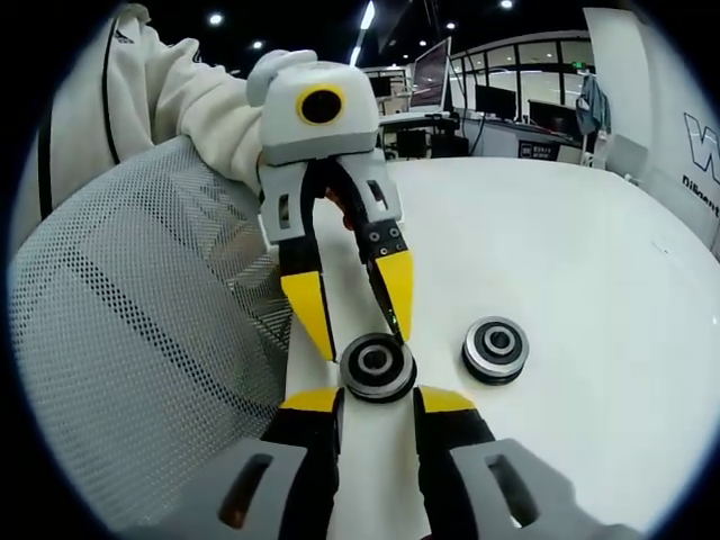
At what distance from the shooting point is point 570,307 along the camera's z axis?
0.149 metres

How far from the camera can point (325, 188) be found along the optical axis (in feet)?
0.569

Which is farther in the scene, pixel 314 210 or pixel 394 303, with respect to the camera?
pixel 314 210

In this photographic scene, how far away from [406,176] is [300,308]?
392 mm

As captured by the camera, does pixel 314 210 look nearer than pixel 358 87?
No

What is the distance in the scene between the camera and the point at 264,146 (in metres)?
0.122

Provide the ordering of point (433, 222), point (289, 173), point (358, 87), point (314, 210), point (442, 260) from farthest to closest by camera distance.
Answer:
point (314, 210)
point (433, 222)
point (442, 260)
point (289, 173)
point (358, 87)

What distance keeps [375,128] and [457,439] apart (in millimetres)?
163

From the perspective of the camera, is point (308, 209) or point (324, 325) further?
point (308, 209)

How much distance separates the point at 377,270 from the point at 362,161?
0.253 feet

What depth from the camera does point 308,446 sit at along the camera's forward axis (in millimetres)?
60

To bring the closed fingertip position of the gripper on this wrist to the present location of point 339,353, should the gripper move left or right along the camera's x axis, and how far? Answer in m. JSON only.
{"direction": "left", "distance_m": 0.026}

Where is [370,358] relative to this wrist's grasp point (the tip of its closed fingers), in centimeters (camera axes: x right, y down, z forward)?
(-0.5, -1.6, 0.4)

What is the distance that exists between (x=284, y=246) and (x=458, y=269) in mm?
150

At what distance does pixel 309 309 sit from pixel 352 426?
70 millimetres

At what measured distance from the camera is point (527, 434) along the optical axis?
0.296 feet

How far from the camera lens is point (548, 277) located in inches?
7.06

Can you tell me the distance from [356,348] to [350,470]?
0.073 metres

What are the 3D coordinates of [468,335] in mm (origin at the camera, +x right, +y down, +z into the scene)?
(58, 35, 133)

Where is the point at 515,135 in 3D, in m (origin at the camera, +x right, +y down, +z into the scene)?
(1.163, -1.148, 1.426)

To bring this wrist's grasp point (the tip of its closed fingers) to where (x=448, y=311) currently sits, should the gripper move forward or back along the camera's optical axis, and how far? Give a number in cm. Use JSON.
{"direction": "forward", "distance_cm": 4.5}

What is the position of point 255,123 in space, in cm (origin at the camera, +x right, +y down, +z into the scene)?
(-11.3, -15.0, 17.7)

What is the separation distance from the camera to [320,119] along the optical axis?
11.3 centimetres

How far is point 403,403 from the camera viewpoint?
0.122 meters

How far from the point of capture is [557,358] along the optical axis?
0.396ft

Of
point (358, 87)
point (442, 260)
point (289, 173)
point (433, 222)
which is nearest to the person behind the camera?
point (358, 87)

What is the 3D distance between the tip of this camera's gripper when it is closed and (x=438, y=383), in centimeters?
3.6
